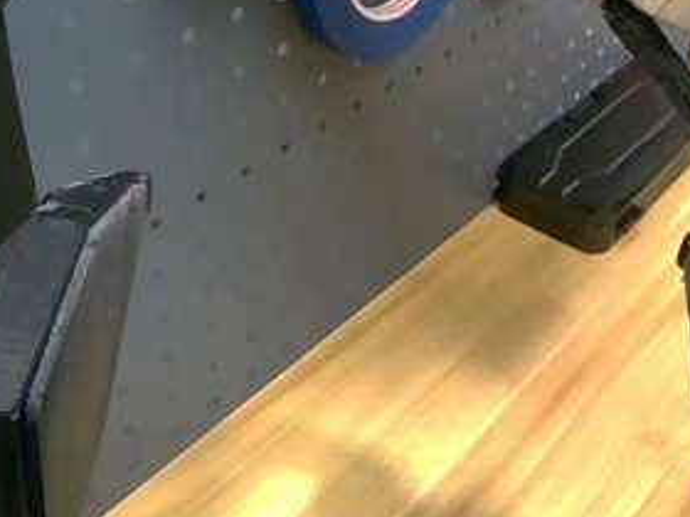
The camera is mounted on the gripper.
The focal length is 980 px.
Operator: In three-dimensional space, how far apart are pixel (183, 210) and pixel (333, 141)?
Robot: 3.4 inches
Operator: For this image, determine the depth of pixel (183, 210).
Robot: 14.5 inches
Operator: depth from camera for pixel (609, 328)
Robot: 20.9 inches
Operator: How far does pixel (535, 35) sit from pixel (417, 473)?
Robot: 9.6 inches
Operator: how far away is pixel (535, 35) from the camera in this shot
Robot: 20.9 inches
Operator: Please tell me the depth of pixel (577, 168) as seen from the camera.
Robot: 23.2 inches
